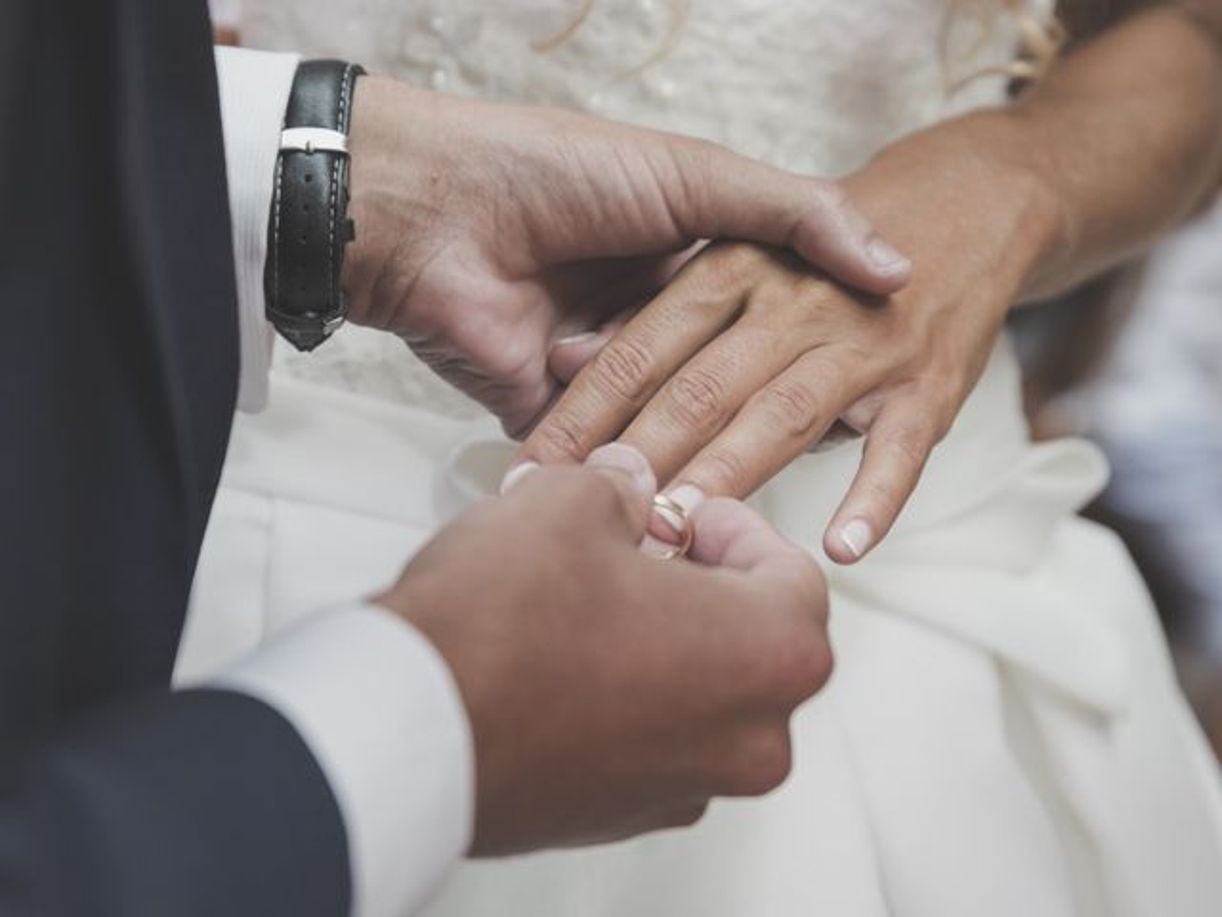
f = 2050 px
Prompt: Say the depth of the watch at (310, 207).
Options: 49.6 cm | 24.1 cm | 102.0 cm | 11.7 cm
Response: 49.6 cm

Prompt: depth from camera for the spot at (132, 667)
Options: 11.7 cm | 22.1 cm | 41.7 cm
Response: 41.7 cm

Prompt: Which is farther from the spot the photo was taken from, the spot at (791, 140) or the spot at (209, 782)?
Options: the spot at (209, 782) | the spot at (791, 140)
Response: the spot at (791, 140)

Prompt: Let me know the depth of the spot at (663, 660).
Options: 38.9 cm | 57.7 cm
Response: 38.9 cm

Prompt: Next, the distance between the spot at (663, 660) and the watch at (310, 207).
Options: 25.3 cm | 11.1 cm | 16.8 cm
Response: 16.8 cm

